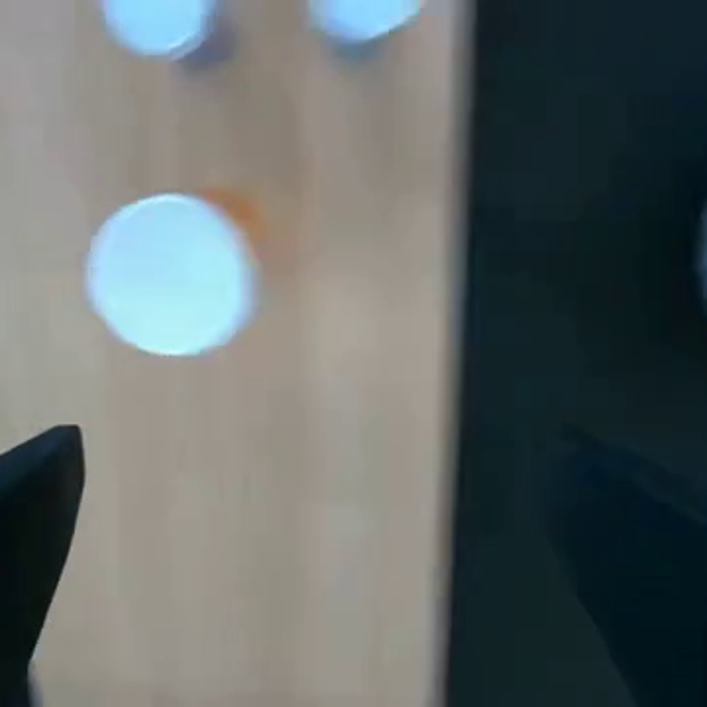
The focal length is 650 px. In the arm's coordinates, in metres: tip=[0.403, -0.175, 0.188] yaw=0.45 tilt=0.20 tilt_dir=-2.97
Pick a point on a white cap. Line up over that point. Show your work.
White cap: at (169, 268)
Spot straight below the gripper: (363, 292)
Error right in the image ~ -0.051 m
Error up in the image ~ 0.019 m
Image right, in the arm's axes = (cos(yaw), sin(yaw)) = (cos(0.45), sin(0.45)) = (0.900, 0.435)
Image up, in the arm's axes = (-sin(yaw), cos(yaw)) = (-0.435, 0.900)
Move = error right * image right + error up * image up = -0.051 * (0.900, 0.435) + 0.019 * (-0.435, 0.900) = (-0.054, -0.005) m
Target = tip + move = (0.403, -0.175) + (-0.054, -0.005) = (0.349, -0.180) m
Distance to move = sqrt((-0.054)**2 + (-0.005)**2) = 0.054 m
Lined up before the move (within 0.02 m)? 0.054 >= 0.02, so no
